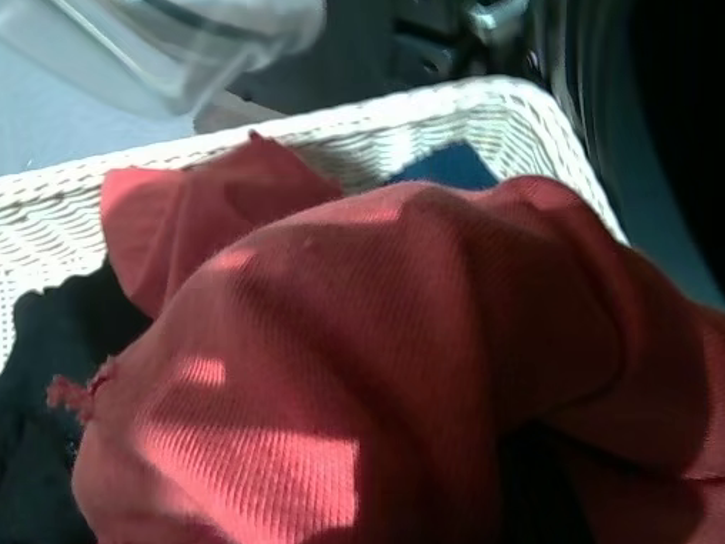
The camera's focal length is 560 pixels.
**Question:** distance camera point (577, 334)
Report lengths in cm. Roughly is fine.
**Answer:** Somewhere near 8 cm.

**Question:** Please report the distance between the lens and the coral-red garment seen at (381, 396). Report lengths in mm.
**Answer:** Roughly 70 mm.

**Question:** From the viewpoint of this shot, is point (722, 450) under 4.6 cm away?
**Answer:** no

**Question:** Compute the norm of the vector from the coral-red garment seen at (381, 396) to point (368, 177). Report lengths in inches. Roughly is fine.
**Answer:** 9 in or so.

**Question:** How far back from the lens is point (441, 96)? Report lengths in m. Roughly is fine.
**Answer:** Depth: 0.27 m.

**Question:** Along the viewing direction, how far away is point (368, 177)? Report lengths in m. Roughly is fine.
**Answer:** Looks like 0.30 m.

